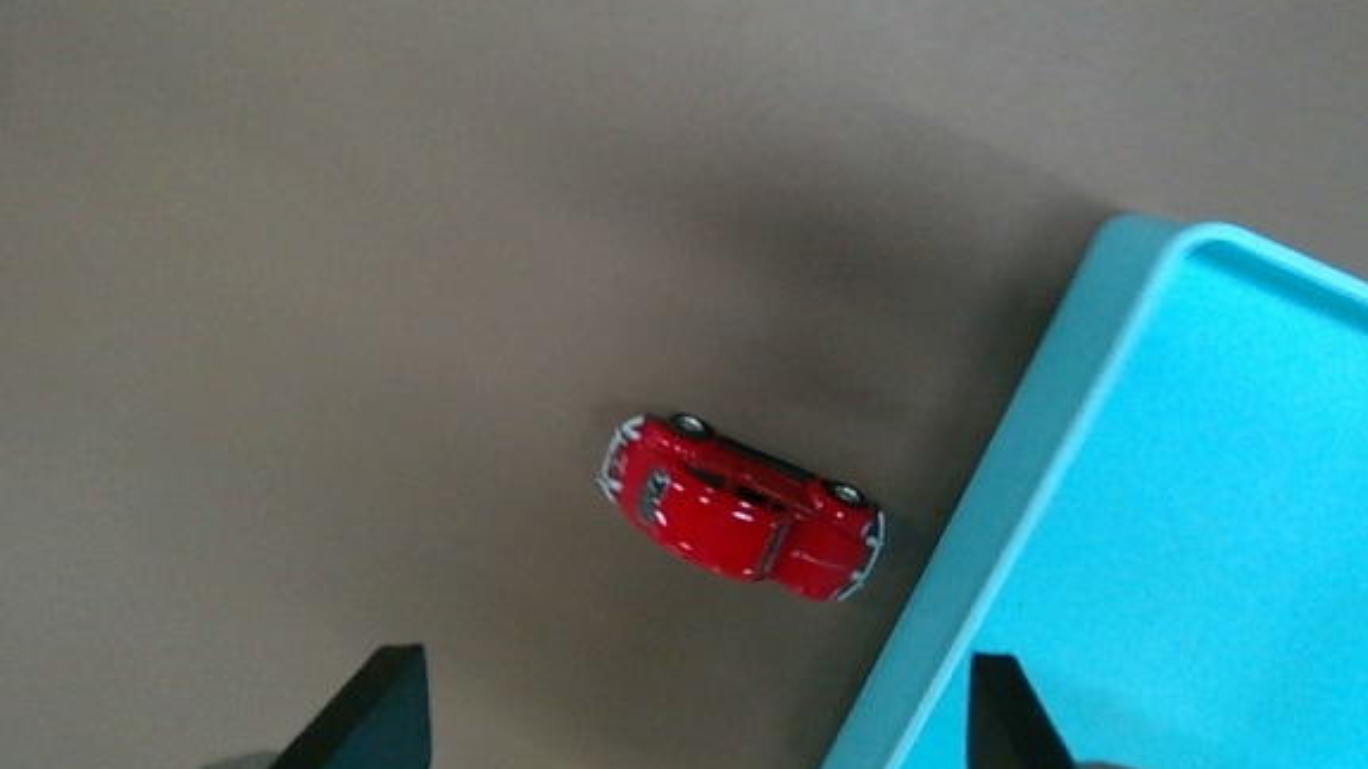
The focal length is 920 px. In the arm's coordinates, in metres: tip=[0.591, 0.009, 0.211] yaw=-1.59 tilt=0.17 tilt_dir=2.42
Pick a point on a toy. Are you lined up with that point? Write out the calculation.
Toy: pixel (748, 515)
Where the gripper would land: (793, 358)
Error right in the image: about -0.015 m
Error up in the image: about -0.051 m
Image right, in the arm's axes = (cos(yaw), sin(yaw)) = (cos(-1.59), sin(-1.59)) = (-0.019, -1.000)
Image up, in the arm's axes = (-sin(yaw), cos(yaw)) = (1.000, -0.019)
Move = error right * image right + error up * image up = -0.015 * (-0.019, -1.000) + (-0.051) * (1.000, -0.019) = (-0.051, 0.016) m
New position = tip + move = (0.591, 0.009) + (-0.051, 0.016) = (0.540, 0.025) m
Length of the move = sqrt((-0.051)^2 + 0.016^2) = 0.053 m
Lined up (within 0.02 m)? 0.053 >= 0.02, so no
